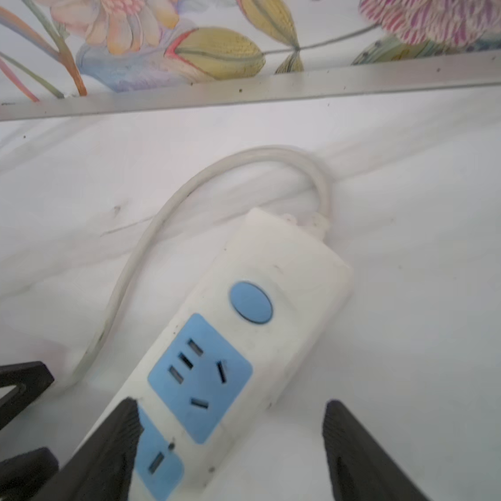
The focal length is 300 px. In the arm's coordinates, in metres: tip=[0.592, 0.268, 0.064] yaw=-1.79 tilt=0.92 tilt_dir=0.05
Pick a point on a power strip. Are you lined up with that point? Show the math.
Power strip: at (275, 275)
Where the gripper would land if it went straight down: (242, 420)
Offset right in the image ≈ 0.015 m
Offset up in the image ≈ 0.046 m
Image right, in the arm's axes = (cos(yaw), sin(yaw)) = (cos(-1.79), sin(-1.79)) = (-0.217, -0.976)
Image up, in the arm's axes = (-sin(yaw), cos(yaw)) = (0.976, -0.217)
Move = offset right · image right + offset up · image up = 0.015 · (-0.217, -0.976) + 0.046 · (0.976, -0.217) = (0.042, -0.025) m
New position = tip + move = (0.592, 0.268) + (0.042, -0.025) = (0.634, 0.243) m
Distance to move = √(0.042² + (-0.025)²) = 0.049 m
Lined up (within 0.02 m)? 0.049 ≥ 0.02, so no
